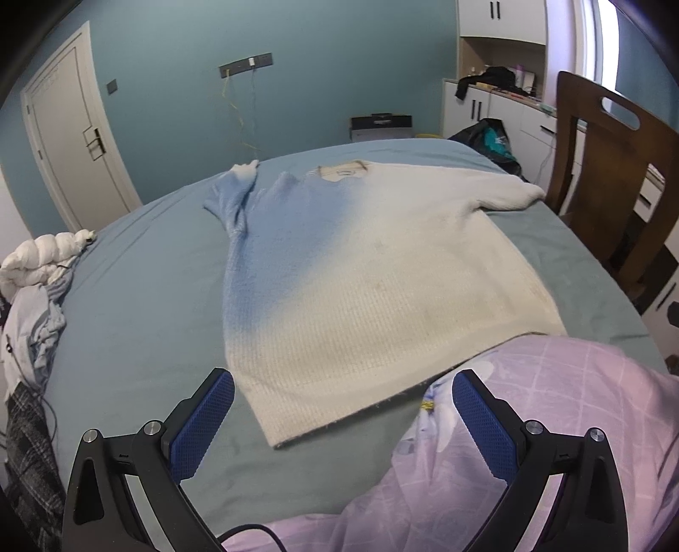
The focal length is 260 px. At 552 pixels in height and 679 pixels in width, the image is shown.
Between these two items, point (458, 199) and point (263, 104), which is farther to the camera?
point (263, 104)

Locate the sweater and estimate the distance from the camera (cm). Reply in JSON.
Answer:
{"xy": [382, 272], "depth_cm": 44.2}

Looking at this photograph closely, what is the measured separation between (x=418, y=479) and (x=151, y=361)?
0.46 metres

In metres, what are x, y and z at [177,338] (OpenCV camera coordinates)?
(-0.300, 0.083, 0.396)

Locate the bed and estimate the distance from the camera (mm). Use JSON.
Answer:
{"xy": [139, 297], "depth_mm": 473}

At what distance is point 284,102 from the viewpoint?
1.38m

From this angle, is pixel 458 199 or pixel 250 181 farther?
pixel 250 181

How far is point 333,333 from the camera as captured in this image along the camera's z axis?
37.6cm

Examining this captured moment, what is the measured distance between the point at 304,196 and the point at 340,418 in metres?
0.54

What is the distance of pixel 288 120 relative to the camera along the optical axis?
1477mm

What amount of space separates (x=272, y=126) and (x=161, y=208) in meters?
1.11

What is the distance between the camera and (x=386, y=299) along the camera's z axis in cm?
40.6

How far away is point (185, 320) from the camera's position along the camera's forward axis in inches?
16.58

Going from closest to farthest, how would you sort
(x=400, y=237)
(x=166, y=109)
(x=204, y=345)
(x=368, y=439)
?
(x=368, y=439) < (x=204, y=345) < (x=400, y=237) < (x=166, y=109)

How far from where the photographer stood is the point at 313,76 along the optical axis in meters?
1.28

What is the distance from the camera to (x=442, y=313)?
1.256ft

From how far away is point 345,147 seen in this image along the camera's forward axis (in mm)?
881

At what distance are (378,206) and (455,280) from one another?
0.26 m

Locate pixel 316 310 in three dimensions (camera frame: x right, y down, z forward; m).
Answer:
(-0.042, 0.028, 0.406)
